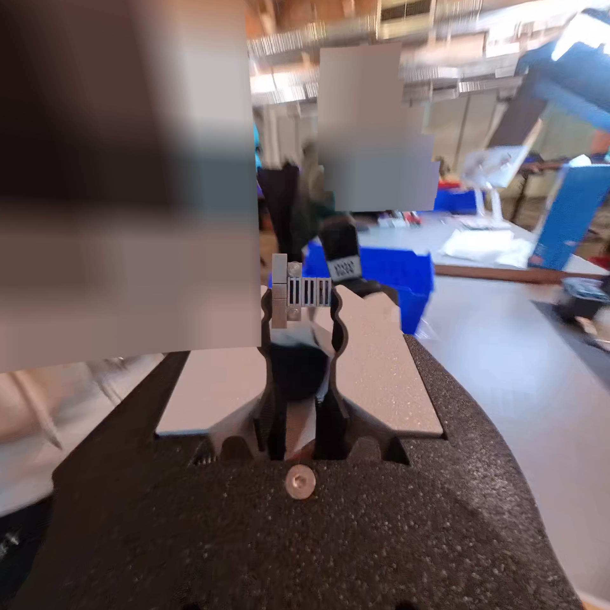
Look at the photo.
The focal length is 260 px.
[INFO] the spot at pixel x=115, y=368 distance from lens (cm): 38.1
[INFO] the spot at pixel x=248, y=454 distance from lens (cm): 5.8
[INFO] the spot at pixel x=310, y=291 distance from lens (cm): 13.8
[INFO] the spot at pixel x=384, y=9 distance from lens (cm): 326.6
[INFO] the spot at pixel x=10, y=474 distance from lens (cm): 28.0
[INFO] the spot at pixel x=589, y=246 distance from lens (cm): 338.9
